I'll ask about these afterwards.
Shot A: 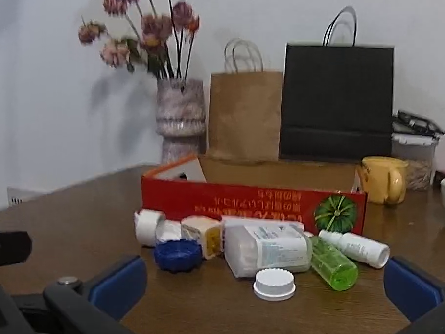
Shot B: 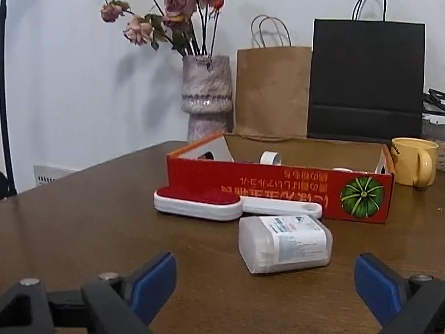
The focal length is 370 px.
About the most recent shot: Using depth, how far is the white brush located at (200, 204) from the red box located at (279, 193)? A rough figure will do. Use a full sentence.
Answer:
The estimated distance from the red box located at (279, 193) to the white brush located at (200, 204) is 4 in.
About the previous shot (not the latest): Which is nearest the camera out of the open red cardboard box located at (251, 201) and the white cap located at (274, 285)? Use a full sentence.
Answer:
Between the white cap located at (274, 285) and the open red cardboard box located at (251, 201), the nearer to the camera turns out to be the white cap.
